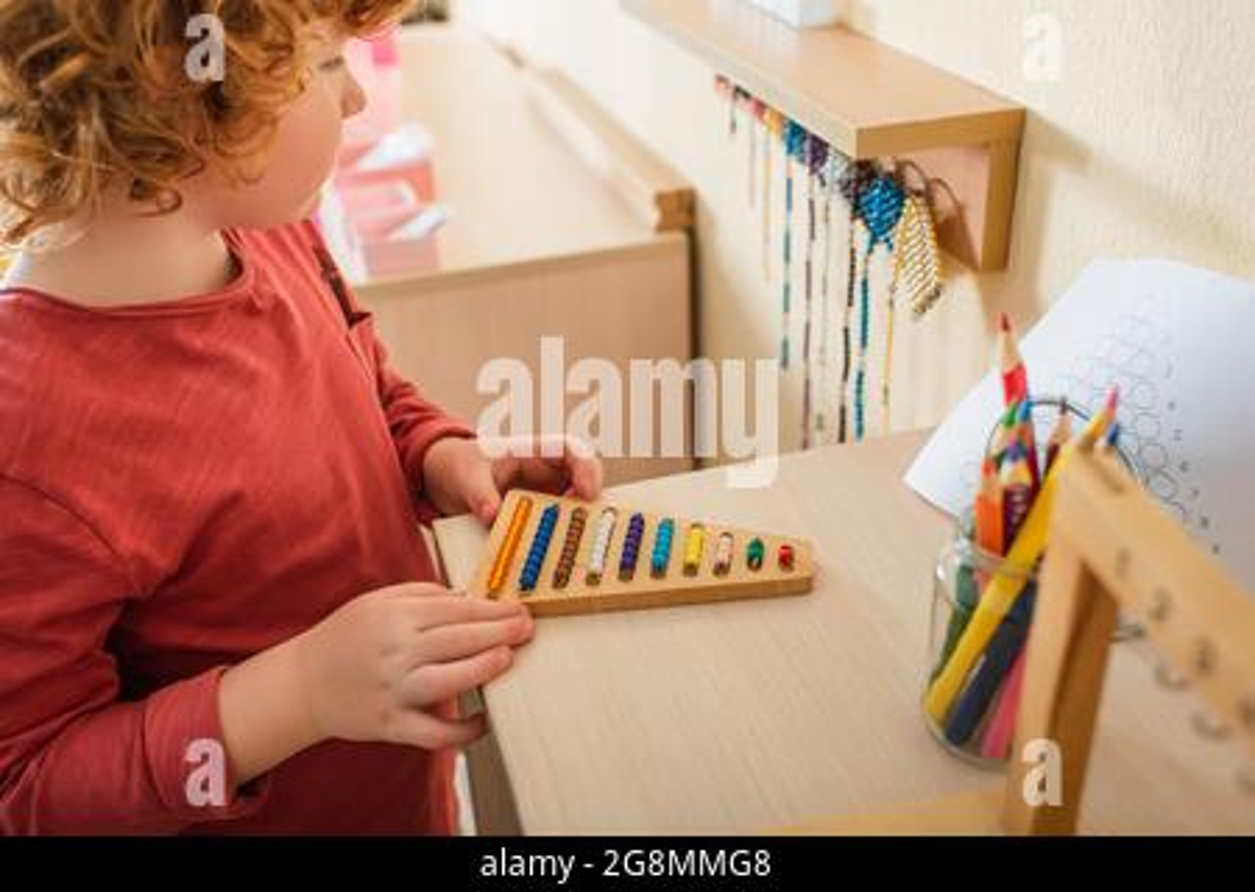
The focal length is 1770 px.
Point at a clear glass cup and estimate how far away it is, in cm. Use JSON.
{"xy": [997, 662], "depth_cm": 73.1}
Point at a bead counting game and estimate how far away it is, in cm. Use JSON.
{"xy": [628, 558], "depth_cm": 85.7}
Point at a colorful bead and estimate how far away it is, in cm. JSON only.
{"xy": [508, 544], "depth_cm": 87.9}
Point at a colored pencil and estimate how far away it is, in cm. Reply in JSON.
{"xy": [1010, 578], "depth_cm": 71.4}
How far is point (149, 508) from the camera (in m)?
0.85
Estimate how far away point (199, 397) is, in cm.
88.5
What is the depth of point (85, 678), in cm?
83.9
